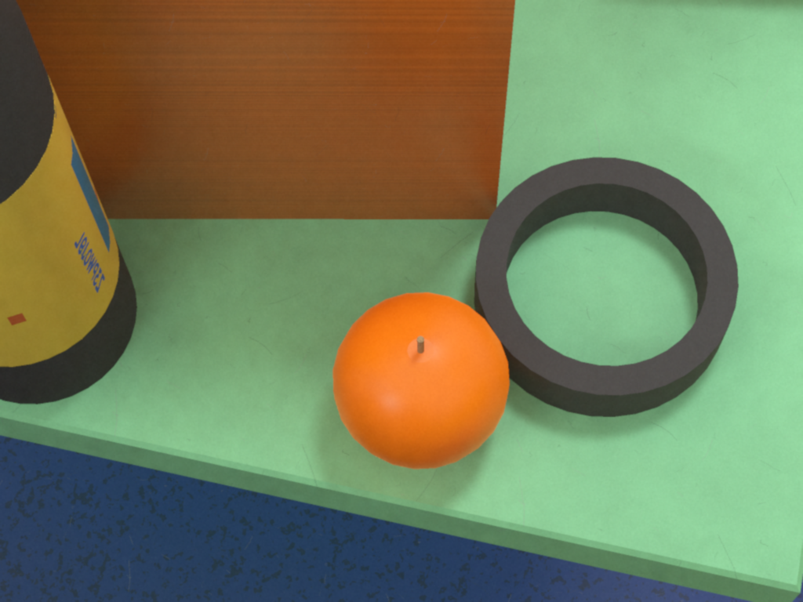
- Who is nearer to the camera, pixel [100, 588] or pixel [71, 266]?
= pixel [71, 266]
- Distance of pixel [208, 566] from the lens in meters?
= 1.499
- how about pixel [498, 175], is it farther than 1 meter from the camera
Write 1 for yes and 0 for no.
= 0
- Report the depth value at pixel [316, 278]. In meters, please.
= 0.624
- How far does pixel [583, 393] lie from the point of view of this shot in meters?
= 0.579
